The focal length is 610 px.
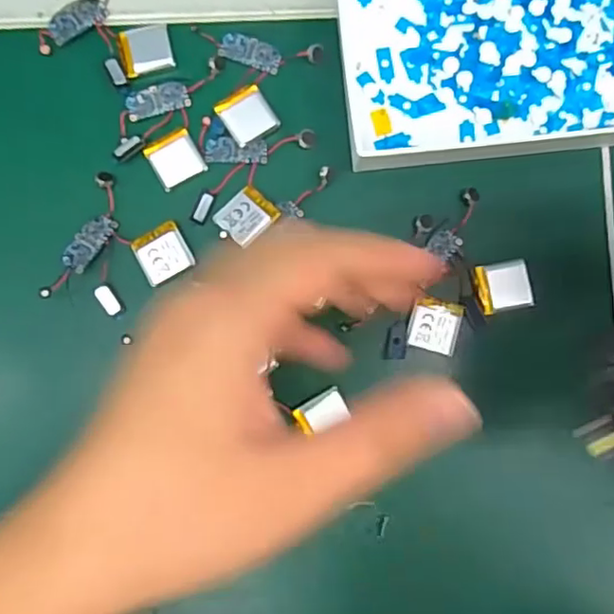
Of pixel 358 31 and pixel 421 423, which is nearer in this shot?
pixel 421 423

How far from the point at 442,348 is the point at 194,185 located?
5.15 inches

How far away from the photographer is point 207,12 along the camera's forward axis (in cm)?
28.4

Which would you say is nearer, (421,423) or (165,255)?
(421,423)

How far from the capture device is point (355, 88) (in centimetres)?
27.7

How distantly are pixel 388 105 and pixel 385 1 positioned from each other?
1.92 inches

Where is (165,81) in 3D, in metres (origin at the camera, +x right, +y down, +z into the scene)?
(-0.064, -0.103, 0.278)

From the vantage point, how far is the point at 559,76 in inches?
10.85

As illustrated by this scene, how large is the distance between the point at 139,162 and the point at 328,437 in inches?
6.83

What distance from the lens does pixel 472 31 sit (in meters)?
0.28

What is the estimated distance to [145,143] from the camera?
0.902ft

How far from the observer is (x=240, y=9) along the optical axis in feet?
0.93

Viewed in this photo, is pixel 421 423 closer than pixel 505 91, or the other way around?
pixel 421 423

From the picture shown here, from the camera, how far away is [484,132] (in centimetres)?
27.6

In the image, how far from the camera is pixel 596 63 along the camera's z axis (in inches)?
10.84

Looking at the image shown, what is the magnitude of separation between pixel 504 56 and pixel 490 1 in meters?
0.03

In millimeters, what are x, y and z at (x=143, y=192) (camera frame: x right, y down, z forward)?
(-74, -51, 276)

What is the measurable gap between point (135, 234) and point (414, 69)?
14.6 cm

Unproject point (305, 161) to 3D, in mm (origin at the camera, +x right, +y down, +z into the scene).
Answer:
(-1, -66, 276)

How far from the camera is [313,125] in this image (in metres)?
0.28

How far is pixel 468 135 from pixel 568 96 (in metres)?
0.05
